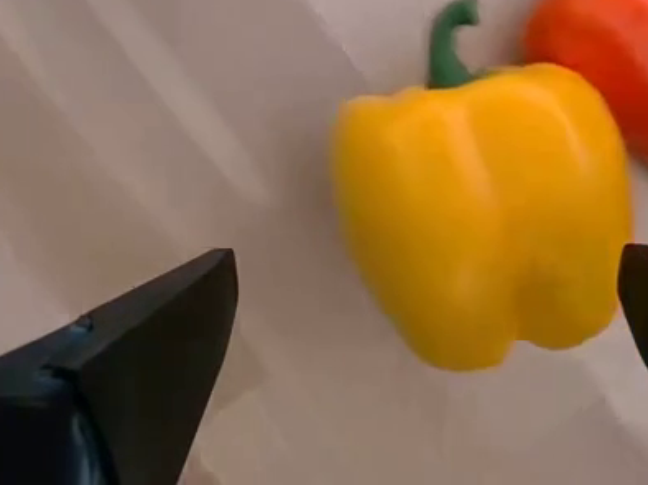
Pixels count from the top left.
> Is the yellow pepper at (x=479, y=170) on the right-hand or left-hand side of the red pepper at (x=614, y=30) in this picture?
Left
> Relative to the yellow pepper at (x=479, y=170), is the red pepper at (x=614, y=30) up or down in the image?
Up
> Will moving the gripper forward by 2.5 inches overshoot the red pepper at (x=614, y=30) at the fingertips? Write 1 for yes and 0 for no.
1
